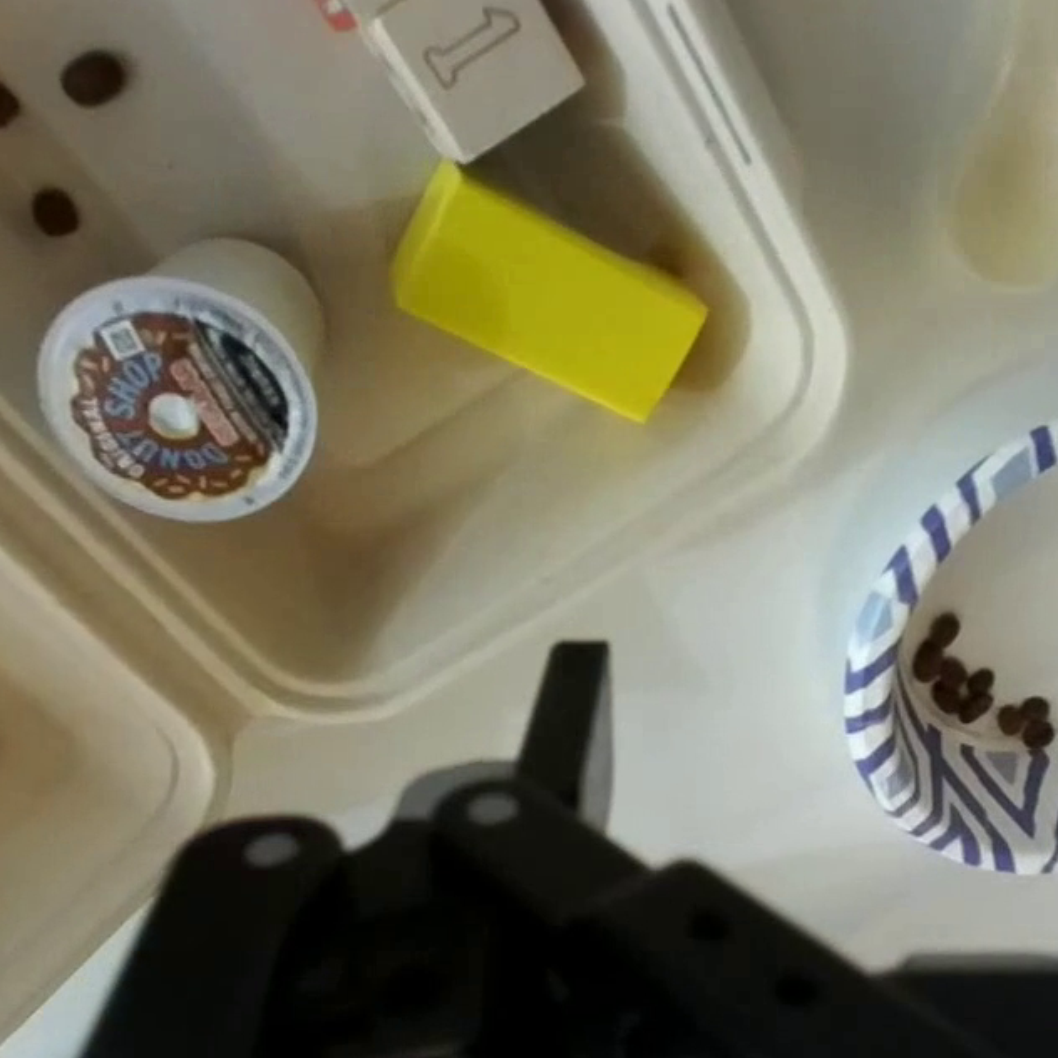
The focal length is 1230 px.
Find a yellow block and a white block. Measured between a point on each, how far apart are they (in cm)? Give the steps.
Yellow block: at (506, 280), depth ≈ 25.8 cm
White block: at (469, 46), depth ≈ 24.2 cm
Offset in the image plane ≈ 4.3 cm
Depth offset = 25.8 - 24.2 = 1.6 cm
Distance = sqrt(offset in the image plane^2 + depth offset^2) = sqrt(4.3^2 + 1.6^2) = 4.6 cm
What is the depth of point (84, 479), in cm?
24.0
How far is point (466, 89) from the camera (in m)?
0.24
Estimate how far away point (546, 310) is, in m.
0.26
